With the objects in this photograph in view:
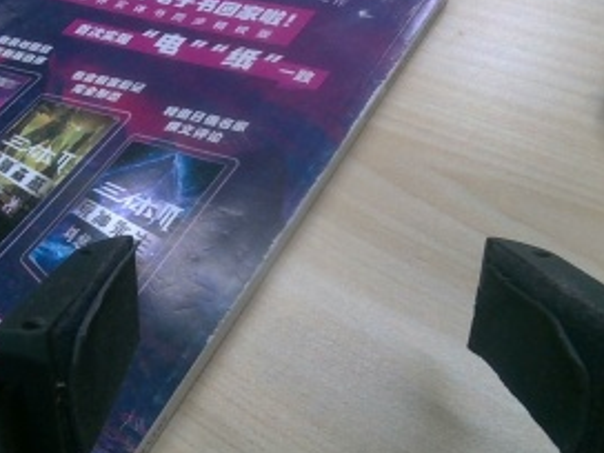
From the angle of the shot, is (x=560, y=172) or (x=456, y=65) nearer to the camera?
(x=560, y=172)

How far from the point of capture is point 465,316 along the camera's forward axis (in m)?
0.138

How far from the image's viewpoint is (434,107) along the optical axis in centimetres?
17.8

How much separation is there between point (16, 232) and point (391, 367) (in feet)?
0.401

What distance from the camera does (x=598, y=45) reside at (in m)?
0.191

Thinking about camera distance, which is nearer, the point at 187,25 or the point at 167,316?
the point at 167,316

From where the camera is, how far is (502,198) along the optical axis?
157 mm

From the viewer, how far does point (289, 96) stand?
17.2 centimetres

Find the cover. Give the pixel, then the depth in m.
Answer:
(69,154), 0.163 m

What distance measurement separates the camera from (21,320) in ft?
0.204

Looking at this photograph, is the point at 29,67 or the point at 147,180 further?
the point at 29,67

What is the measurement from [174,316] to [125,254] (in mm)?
51

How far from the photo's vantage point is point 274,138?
163 mm

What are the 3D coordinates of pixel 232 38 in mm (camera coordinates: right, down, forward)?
(-28, -74, 189)

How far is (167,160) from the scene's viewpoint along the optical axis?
0.160m

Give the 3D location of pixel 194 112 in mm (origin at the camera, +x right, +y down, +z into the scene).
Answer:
(-39, -41, 170)

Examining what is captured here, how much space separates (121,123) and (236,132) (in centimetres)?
4.3

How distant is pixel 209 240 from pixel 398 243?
0.188ft
